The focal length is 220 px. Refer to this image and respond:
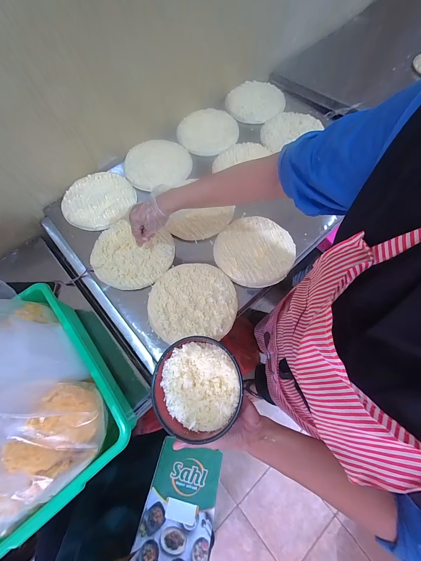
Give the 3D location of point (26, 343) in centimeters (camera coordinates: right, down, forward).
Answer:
(-28.8, 9.8, 34.0)

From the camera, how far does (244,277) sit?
512 mm

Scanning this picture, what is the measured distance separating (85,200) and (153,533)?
83.8 cm

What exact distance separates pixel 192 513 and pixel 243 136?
42.07 inches

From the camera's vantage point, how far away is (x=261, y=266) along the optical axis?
519mm

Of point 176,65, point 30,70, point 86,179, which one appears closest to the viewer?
point 30,70

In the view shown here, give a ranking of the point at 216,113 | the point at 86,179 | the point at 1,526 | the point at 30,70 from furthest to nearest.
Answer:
the point at 216,113, the point at 86,179, the point at 30,70, the point at 1,526

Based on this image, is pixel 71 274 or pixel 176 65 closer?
pixel 71 274

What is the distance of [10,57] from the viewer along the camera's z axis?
0.436 m

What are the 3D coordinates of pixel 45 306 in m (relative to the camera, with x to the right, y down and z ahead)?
(-0.368, 0.058, 0.487)

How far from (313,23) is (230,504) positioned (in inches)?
77.87

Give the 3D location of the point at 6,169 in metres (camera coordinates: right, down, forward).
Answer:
(-0.503, -0.274, 0.536)

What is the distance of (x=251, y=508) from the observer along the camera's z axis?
0.977 m

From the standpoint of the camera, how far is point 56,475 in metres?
0.306

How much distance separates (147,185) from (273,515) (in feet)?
4.756

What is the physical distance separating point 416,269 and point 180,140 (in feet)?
2.462

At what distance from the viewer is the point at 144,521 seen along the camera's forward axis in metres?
0.508

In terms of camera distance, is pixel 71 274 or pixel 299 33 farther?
pixel 299 33

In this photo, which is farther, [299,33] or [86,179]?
[299,33]

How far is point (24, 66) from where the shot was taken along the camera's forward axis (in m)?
0.459

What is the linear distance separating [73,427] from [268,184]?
506mm

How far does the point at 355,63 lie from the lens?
0.933 m

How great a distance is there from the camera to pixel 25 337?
0.351 meters
